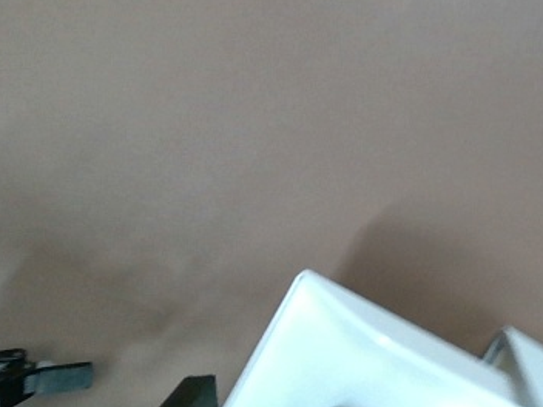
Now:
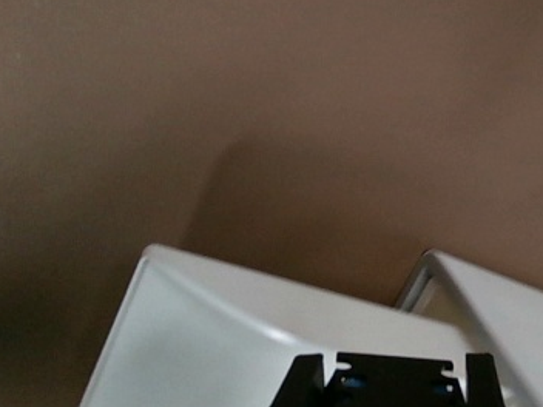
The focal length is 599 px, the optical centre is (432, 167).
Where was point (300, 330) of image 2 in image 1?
[382, 331]
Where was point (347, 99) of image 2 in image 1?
[447, 201]
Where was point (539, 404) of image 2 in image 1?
out of view
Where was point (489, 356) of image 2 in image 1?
on the gripper
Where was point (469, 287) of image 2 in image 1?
[523, 352]
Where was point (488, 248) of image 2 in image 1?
out of view
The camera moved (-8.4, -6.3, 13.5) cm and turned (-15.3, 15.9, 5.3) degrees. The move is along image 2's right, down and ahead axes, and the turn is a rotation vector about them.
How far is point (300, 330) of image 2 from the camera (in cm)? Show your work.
Same point in image 1: (382, 331)
Lens distortion: small
Corrected for the turn = (382, 331) rotated by (15.3, -15.9, -5.3) degrees = (219, 183)
Parallax in y = 183 - 330 = -147 px
Pixels from centre = 183 - 167 = 16 px
Depth = (focal length · move down - pixels from centre · move ahead) / parallax = (599 · (-6.3) - 16 · 13.5) / (-147) = (-3773.7 - 216) / (-147) = -3989.7 / (-147) = 27.1 cm
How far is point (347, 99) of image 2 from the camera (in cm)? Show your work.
Same point in image 1: (447, 201)
Lens distortion: small
Corrected for the turn = (447, 201) rotated by (15.3, -15.9, -5.3) degrees = (271, 43)
Parallax in x = 271 - 347 = -76 px
Pixels from centre = 271 - 432 = -161 px
Depth = (focal length · move right - pixels from centre · move ahead) / parallax = (599 · (-8.4) - (-161) · 13.5) / (-76) = (-5031.6 - (-2173.5)) / (-76) = -2858.1 / (-76) = 37.6 cm
